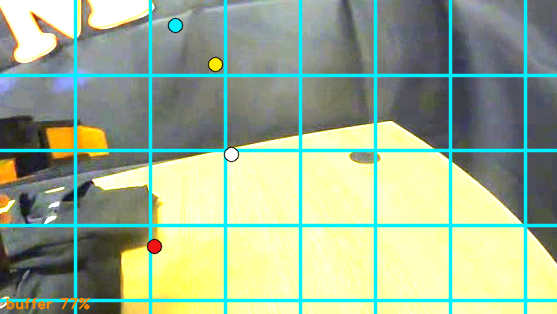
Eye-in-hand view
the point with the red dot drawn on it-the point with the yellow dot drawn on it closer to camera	point with the red dot drawn on it
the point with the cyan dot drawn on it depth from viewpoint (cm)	67.1
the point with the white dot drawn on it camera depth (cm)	64.8
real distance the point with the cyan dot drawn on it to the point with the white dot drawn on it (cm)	33.0
